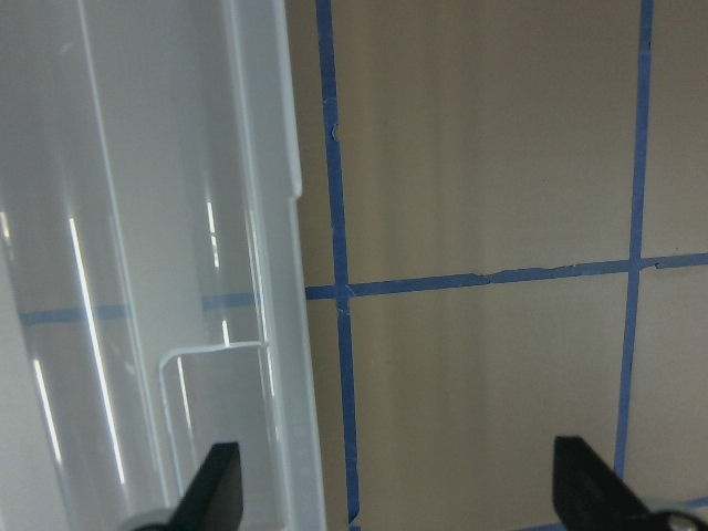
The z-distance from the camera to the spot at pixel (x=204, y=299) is 36.5 cm.
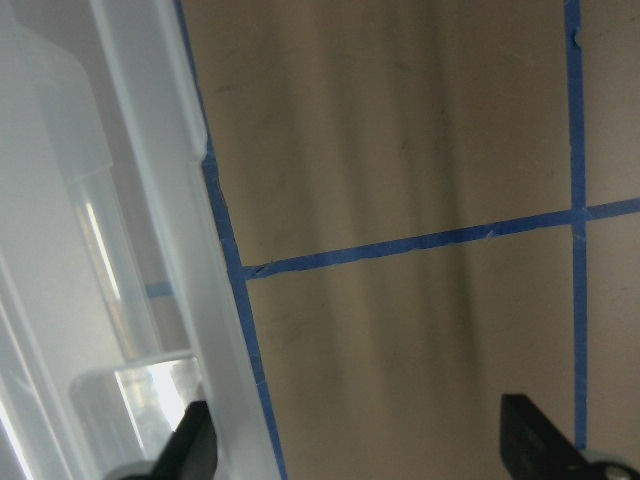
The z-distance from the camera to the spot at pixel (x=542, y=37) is 28.5 cm.
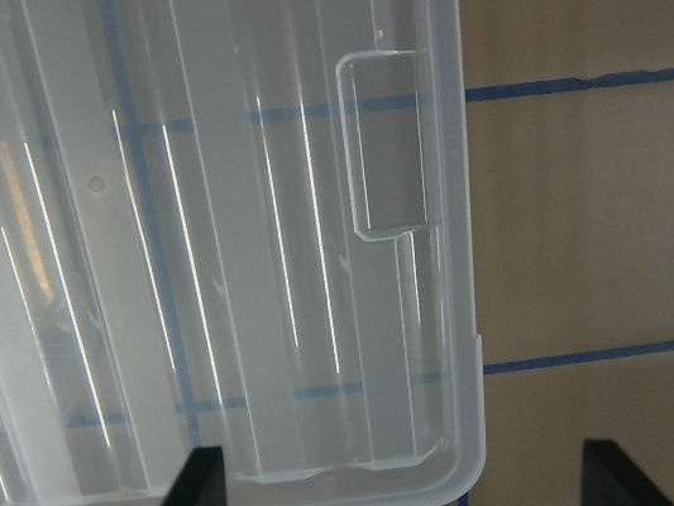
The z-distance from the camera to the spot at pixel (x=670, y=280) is 49.9 cm.
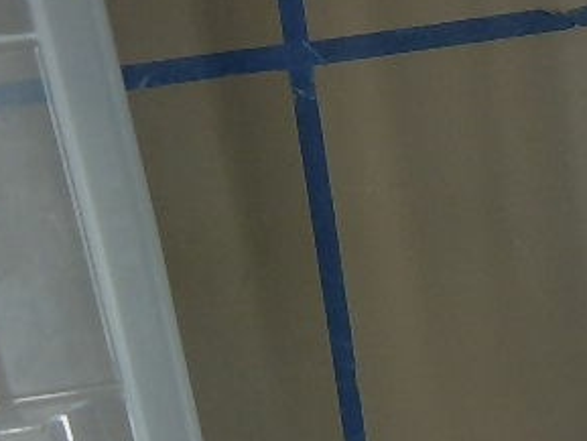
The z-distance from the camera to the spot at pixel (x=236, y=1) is 37.5 cm.
